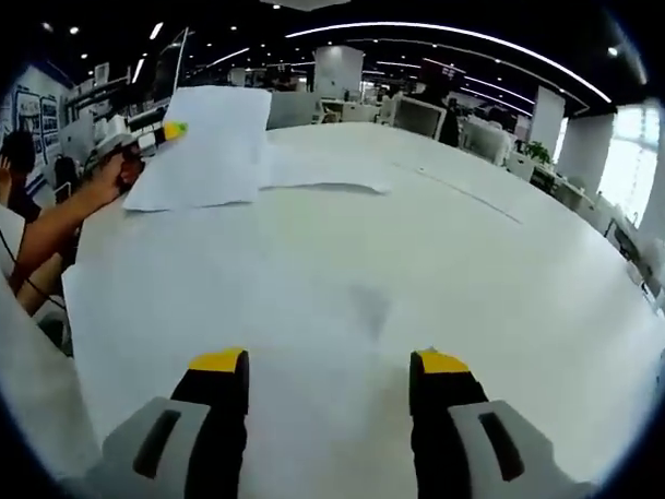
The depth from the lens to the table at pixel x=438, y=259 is 21 cm.
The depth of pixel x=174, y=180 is 26 cm.
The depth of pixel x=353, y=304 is 16 cm.
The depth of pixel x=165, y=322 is 13 cm.
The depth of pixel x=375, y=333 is 14 cm.
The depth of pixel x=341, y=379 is 12 cm.
